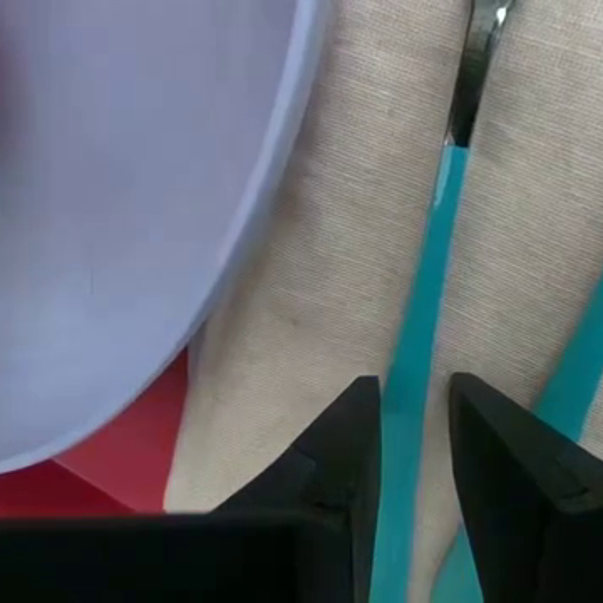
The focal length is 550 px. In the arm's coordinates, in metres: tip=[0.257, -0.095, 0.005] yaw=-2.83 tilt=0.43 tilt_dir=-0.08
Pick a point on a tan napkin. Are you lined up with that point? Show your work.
Tan napkin: pixel (550, 218)
Spot straight below the gripper: (419, 388)
Gap right in the picture ≈ 0.023 m
Gap up in the picture ≈ 0.035 m
Picture right, in the arm's axes = (cos(yaw), sin(yaw)) = (cos(-2.83), sin(-2.83)) = (-0.952, -0.307)
Picture up, in the arm's axes = (-sin(yaw), cos(yaw)) = (0.307, -0.952)
Move = gap right × picture right + gap up × picture up = 0.023 × (-0.952, -0.307) + 0.035 × (0.307, -0.952) = (-0.011, -0.040) m
Target = tip + move = (0.257, -0.095) + (-0.011, -0.040) = (0.246, -0.135) m
Length of the move = √((-0.011)² + (-0.040)²) = 0.041 m
Lined up (within 0.02 m)? 0.041 ≥ 0.02, so no
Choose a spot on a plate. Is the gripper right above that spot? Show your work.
Plate: pixel (186, 252)
Spot straight below the gripper: (419, 388)
Gap right in the picture ≈ -0.057 m
Gap up in the picture ≈ 0.026 m
Picture right, in the arm's axes = (cos(yaw), sin(yaw)) = (cos(-2.83), sin(-2.83)) = (-0.952, -0.307)
Picture up, in the arm's axes = (-sin(yaw), cos(yaw)) = (0.307, -0.952)
Move = gap right × picture right + gap up × picture up = -0.057 × (-0.952, -0.307) + 0.026 × (0.307, -0.952) = (0.062, -0.007) m
Target = tip + move = (0.257, -0.095) + (0.062, -0.007) = (0.319, -0.102) m
Length of the move = √(0.062² + (-0.007)²) = 0.062 m
Lined up (within 0.02 m)? 0.062 ≥ 0.02, so no
